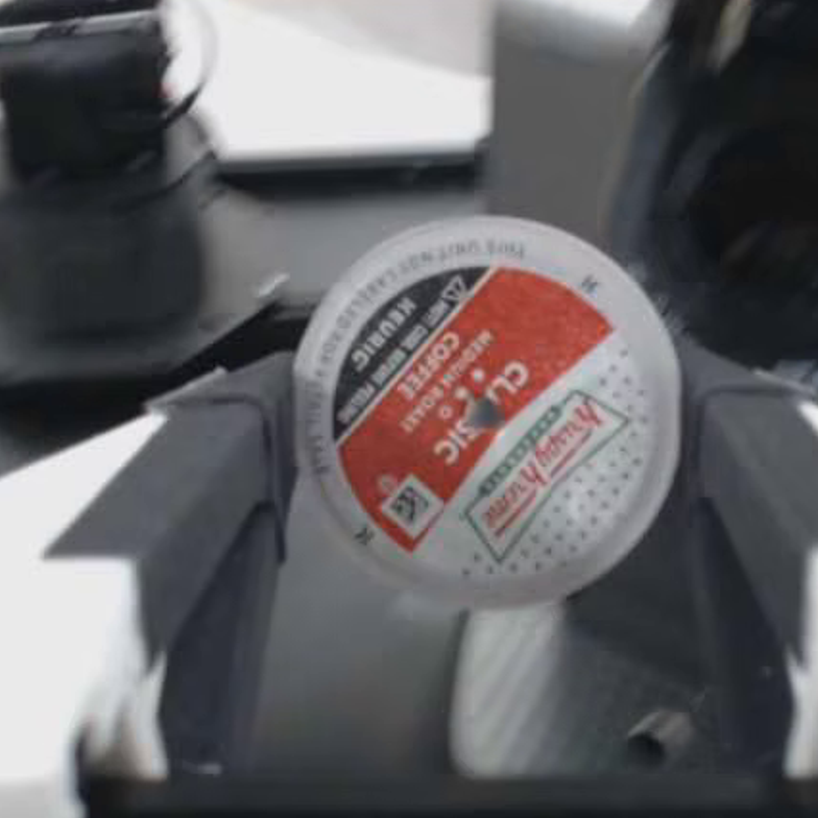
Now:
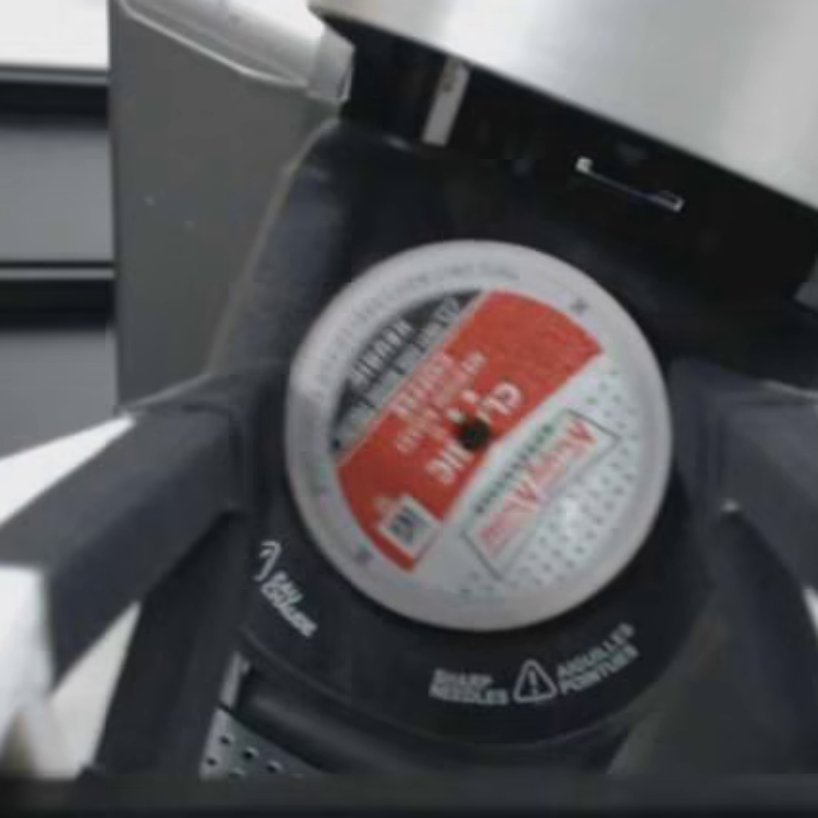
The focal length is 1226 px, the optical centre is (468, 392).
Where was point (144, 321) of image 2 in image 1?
hidden
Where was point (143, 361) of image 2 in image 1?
hidden
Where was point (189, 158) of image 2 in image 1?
[542, 129]
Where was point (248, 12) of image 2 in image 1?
[586, 17]
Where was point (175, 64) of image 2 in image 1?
[535, 61]
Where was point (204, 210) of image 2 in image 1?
[552, 167]
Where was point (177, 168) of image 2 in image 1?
[533, 138]
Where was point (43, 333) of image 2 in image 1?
hidden
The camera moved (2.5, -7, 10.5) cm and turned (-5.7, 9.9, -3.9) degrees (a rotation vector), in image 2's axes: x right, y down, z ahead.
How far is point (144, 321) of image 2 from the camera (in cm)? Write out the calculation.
Same point in image 1: hidden, so can't triangulate
Depth by eye ≈ 31.0 cm
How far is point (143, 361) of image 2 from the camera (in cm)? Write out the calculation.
Same point in image 1: hidden, so can't triangulate
Depth by eye ≈ 32.0 cm
